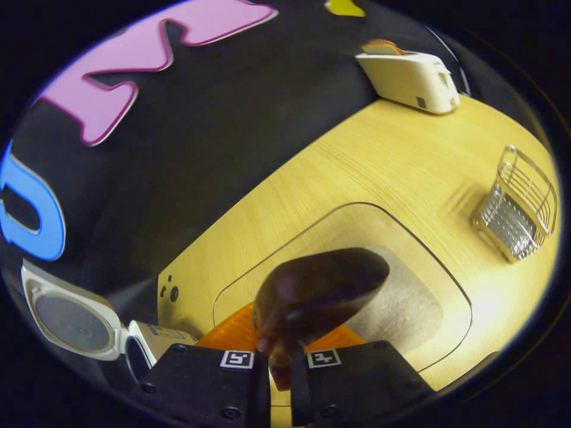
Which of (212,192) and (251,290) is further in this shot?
(212,192)

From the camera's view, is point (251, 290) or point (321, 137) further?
point (321, 137)

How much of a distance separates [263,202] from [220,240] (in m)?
0.142

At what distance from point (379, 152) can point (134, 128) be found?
0.400m

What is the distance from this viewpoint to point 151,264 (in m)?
0.444

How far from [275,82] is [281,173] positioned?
224 millimetres

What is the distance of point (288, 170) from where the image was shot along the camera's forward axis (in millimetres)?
411

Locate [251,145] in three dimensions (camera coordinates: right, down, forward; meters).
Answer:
(-0.060, -0.145, 0.333)

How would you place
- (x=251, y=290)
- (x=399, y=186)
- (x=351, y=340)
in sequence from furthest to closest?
(x=251, y=290), (x=399, y=186), (x=351, y=340)

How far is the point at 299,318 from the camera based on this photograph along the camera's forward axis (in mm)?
61

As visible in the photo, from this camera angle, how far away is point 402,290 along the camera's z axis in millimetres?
176

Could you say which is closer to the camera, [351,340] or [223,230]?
[351,340]

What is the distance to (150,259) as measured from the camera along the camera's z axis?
0.425 m

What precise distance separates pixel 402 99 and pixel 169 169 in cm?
50.7

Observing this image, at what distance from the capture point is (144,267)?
0.435 metres

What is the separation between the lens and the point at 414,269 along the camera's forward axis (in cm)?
18.5

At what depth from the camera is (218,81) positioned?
205mm

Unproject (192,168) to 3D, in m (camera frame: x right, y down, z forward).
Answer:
(-0.162, -0.092, 0.302)

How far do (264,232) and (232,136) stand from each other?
20.6cm

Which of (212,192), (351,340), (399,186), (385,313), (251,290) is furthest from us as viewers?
(212,192)

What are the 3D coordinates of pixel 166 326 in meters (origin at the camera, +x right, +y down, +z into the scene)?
(-0.332, 0.360, 0.378)

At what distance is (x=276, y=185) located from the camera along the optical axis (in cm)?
40.9

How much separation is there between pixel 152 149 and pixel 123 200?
12.3cm
